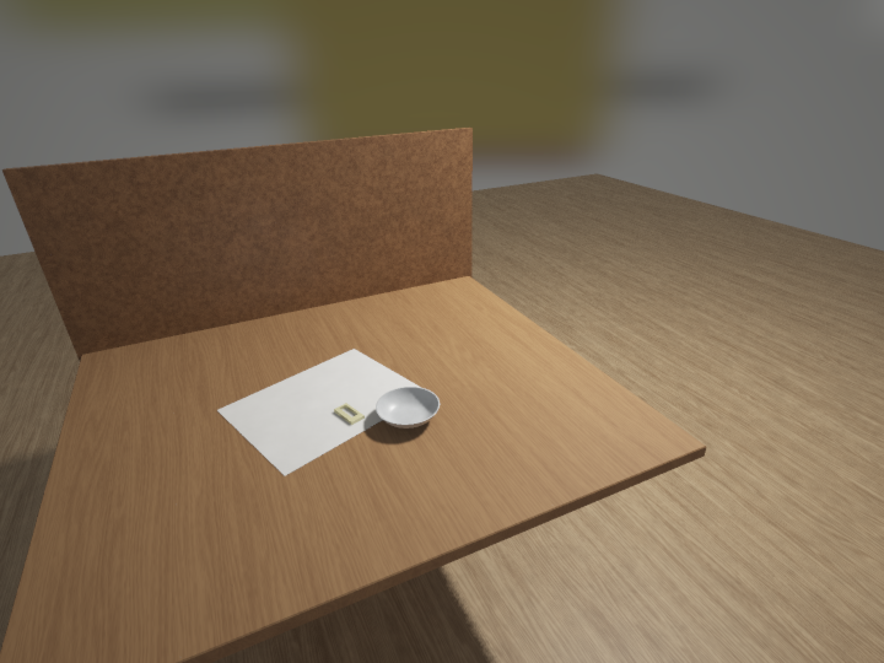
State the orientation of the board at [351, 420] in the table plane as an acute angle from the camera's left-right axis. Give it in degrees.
46
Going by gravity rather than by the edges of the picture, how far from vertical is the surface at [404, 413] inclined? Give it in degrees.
89
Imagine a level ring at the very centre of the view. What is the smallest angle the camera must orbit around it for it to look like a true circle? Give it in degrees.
62
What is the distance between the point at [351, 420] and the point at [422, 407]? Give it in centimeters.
16
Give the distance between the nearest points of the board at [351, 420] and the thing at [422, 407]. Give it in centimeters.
4
